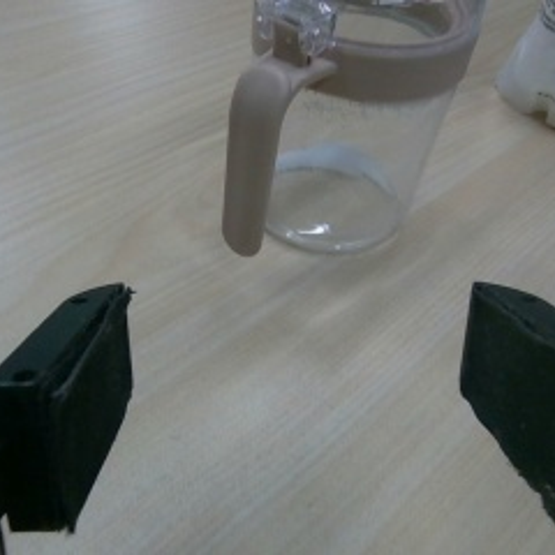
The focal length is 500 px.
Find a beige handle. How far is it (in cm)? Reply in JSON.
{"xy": [274, 79], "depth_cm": 14.9}
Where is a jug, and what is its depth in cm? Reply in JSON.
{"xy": [343, 98], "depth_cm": 17.3}
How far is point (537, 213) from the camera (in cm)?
25.2
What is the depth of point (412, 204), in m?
0.250
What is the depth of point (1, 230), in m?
0.220
